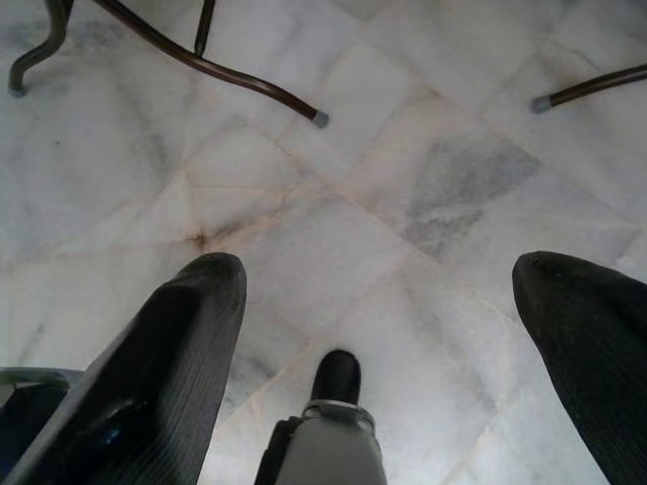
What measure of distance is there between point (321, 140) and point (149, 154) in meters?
0.327

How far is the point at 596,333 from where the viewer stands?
2.75 inches

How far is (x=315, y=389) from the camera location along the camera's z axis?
2.070ft

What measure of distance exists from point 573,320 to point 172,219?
727 mm

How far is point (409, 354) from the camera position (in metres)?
0.644

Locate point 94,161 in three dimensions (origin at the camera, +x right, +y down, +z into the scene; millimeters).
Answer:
(-445, -157, 797)

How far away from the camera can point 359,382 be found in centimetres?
64.0

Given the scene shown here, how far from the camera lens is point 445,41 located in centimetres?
78.8

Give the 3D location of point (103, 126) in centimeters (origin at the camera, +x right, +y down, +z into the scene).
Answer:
(-44.1, -23.2, 81.7)

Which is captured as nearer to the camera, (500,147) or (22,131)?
(500,147)

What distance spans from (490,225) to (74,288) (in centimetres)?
72.1

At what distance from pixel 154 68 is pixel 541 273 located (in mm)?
912

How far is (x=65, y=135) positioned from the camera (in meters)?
0.830

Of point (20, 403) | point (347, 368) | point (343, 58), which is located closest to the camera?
point (20, 403)

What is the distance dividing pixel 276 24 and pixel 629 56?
26.80 inches

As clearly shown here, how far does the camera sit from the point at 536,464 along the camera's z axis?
602 millimetres

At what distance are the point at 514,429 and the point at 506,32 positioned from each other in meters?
0.717

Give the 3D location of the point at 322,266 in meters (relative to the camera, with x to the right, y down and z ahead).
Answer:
(-0.002, 0.040, 0.683)

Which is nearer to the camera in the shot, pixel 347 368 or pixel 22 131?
pixel 347 368

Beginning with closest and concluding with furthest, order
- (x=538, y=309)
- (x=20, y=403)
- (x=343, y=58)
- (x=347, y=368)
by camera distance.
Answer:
(x=538, y=309) < (x=20, y=403) < (x=347, y=368) < (x=343, y=58)

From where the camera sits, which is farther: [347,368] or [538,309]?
[347,368]

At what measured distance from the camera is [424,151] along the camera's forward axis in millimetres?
713

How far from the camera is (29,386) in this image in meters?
0.304
